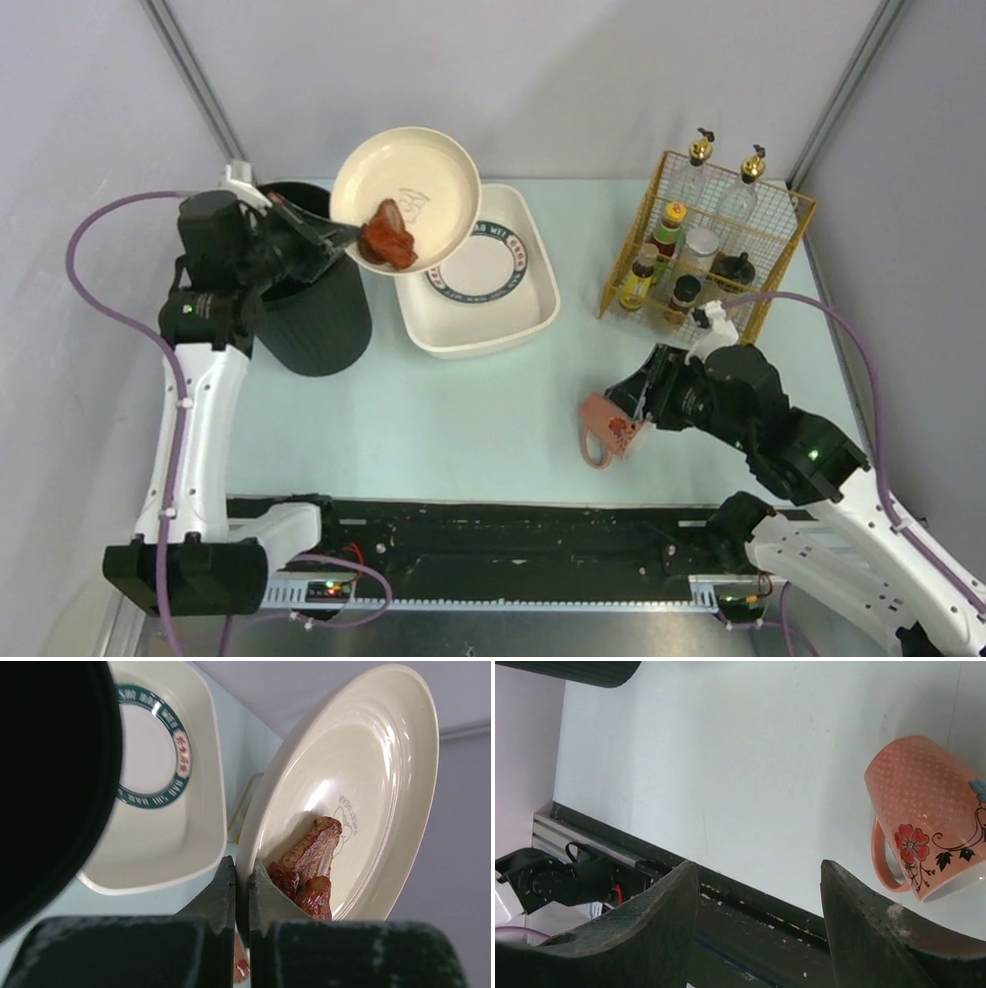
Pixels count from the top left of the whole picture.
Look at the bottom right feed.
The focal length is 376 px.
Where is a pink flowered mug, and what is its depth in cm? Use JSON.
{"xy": [946, 818], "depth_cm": 22.3}
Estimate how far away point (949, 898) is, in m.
0.29
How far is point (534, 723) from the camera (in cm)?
73.3
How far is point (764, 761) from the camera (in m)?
0.40
